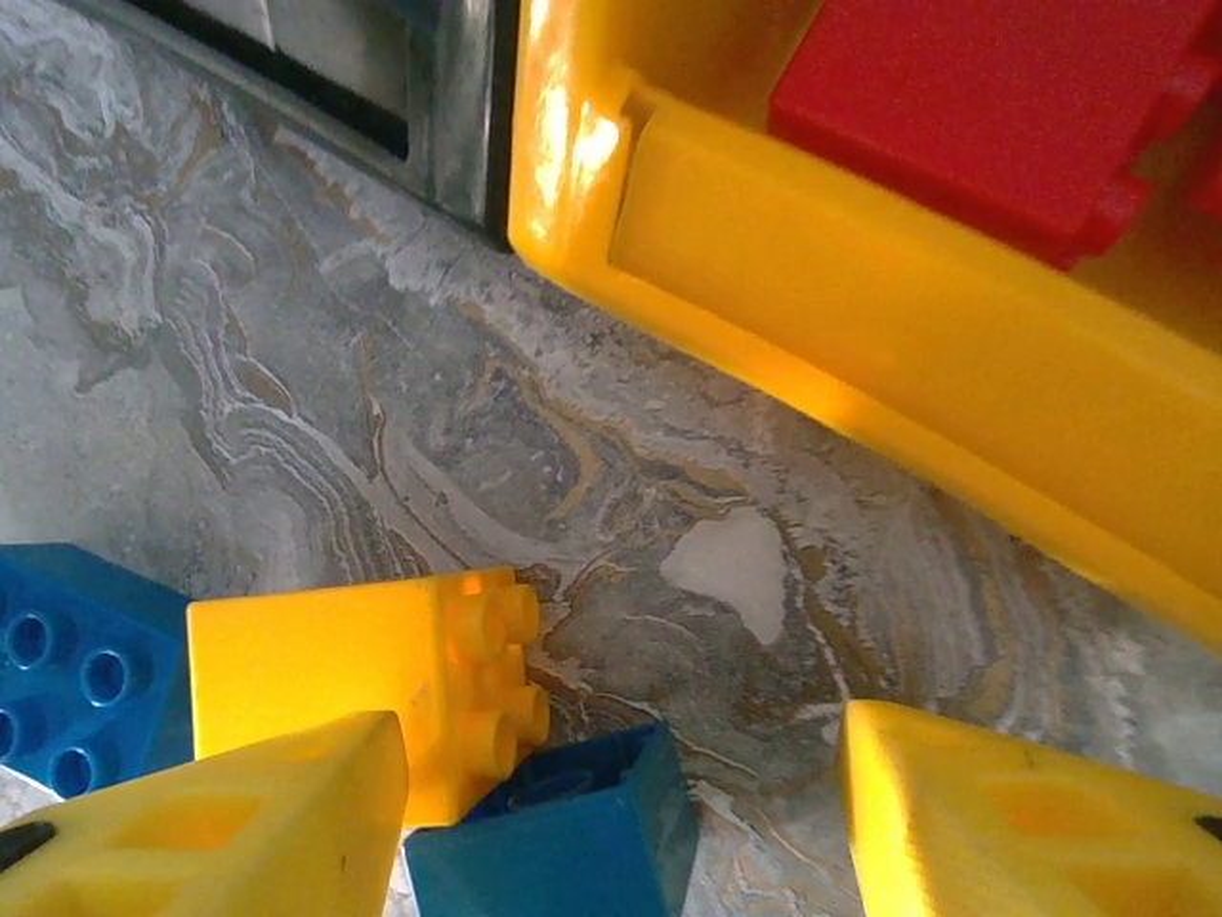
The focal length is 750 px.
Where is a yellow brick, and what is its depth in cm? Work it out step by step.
Pixel: (354, 669)
Edges: (193, 724), (533, 690)
Size in pixels = sqrt((533 - 193)^2 + (724 - 690)^2) = 342 px
Physical size ≈ 4.7 cm
Depth = focal length * physical size / size in pixels = 750 * 4.7 / 342 = 10.3 cm
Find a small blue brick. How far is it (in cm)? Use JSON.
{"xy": [556, 841], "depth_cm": 9.1}
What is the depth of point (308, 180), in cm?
14.3
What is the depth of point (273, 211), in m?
0.14
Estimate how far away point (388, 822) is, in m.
0.09
